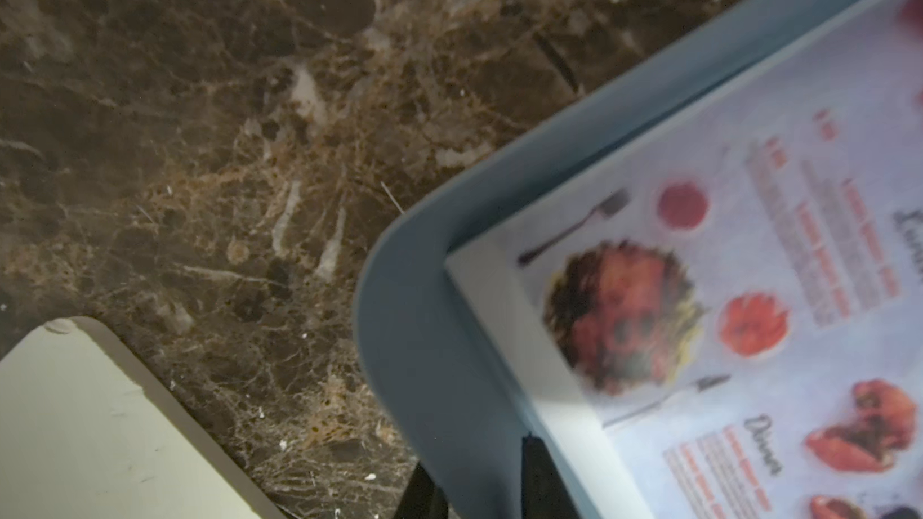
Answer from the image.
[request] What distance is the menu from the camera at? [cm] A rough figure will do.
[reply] roughly 9 centimeters
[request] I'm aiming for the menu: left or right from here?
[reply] right
